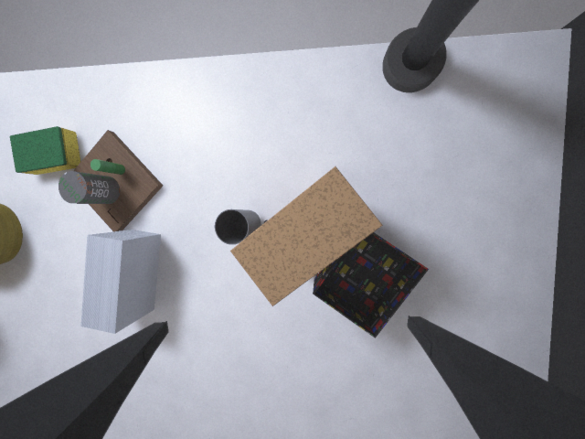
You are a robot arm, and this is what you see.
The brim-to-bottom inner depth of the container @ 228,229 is 3.0 inches.
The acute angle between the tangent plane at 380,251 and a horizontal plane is 0 deg.
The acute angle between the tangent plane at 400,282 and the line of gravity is 0 deg.
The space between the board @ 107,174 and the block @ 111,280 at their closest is 0.5 inches.
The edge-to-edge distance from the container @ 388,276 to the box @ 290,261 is 0.2 inches.
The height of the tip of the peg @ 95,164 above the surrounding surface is 1.9 inches.
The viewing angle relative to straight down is 8 deg.
